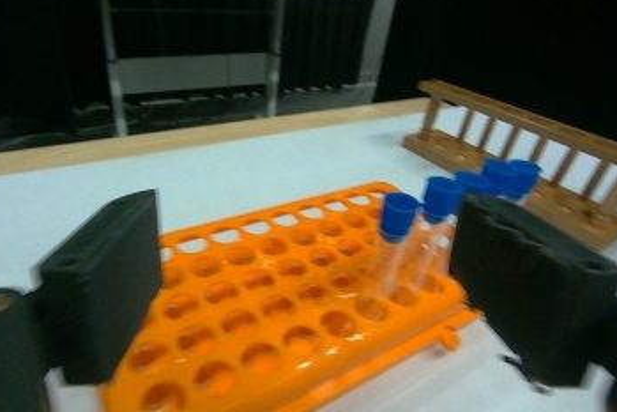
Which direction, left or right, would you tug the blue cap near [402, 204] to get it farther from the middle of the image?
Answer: right
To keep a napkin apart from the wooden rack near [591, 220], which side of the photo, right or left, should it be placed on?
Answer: left
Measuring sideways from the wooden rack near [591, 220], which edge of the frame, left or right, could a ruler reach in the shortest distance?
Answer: right
